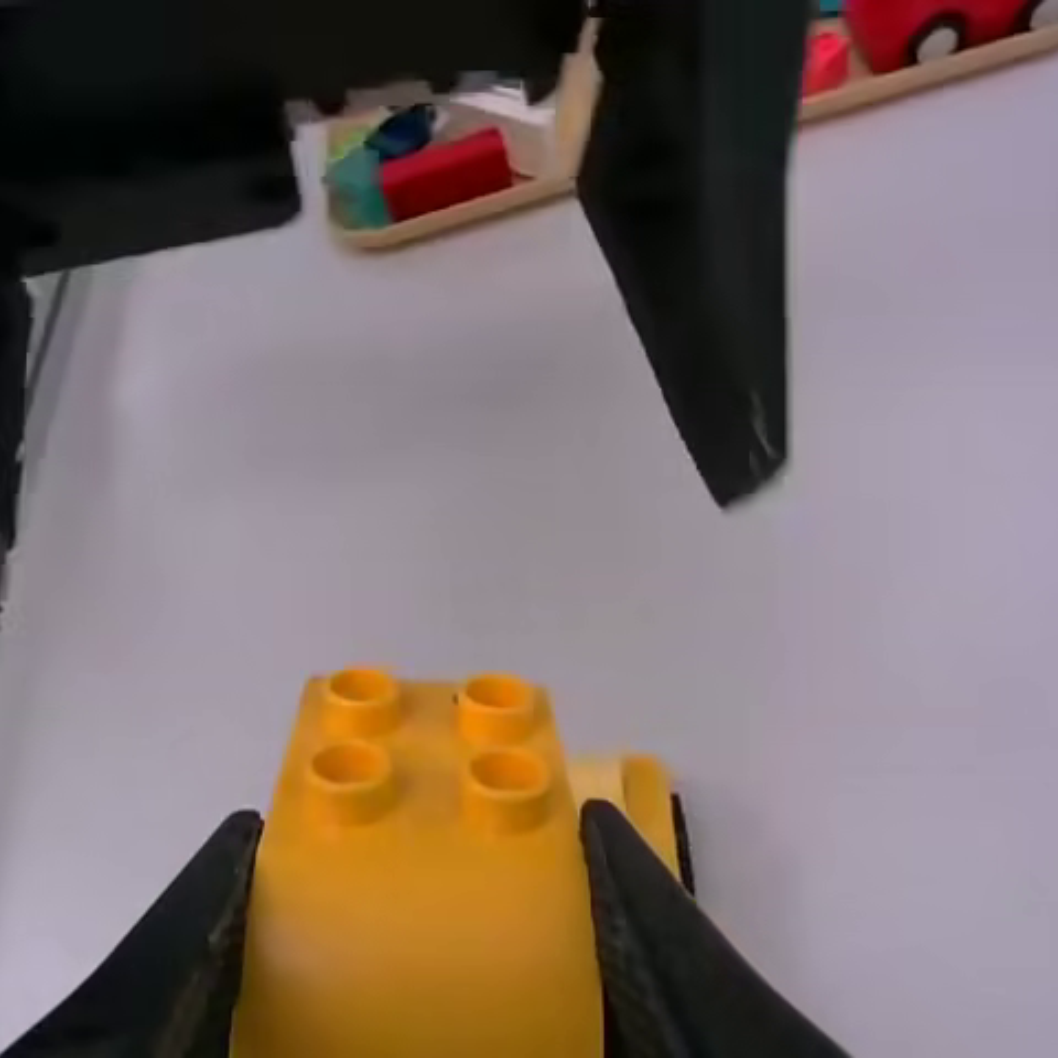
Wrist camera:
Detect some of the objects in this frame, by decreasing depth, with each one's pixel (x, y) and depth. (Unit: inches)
1. teal block: [353, 186], 17.0 in
2. red block: [437, 177], 16.5 in
3. yellow block: [422, 884], 3.0 in

